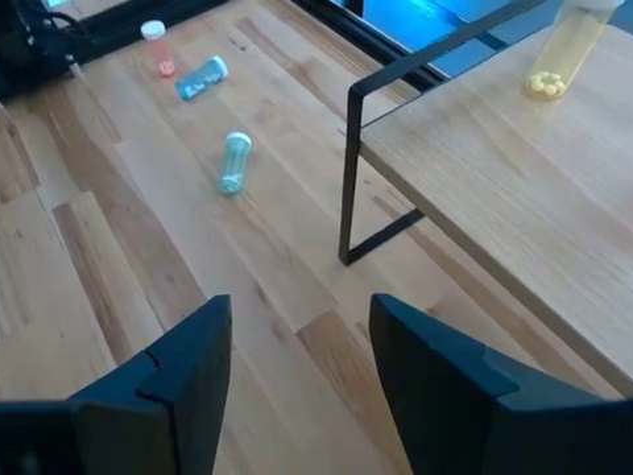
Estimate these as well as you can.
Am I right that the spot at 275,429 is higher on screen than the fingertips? no
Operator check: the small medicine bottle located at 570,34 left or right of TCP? right
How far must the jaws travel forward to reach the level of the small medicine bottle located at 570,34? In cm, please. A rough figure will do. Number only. 15
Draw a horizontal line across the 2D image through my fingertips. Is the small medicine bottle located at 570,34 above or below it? above
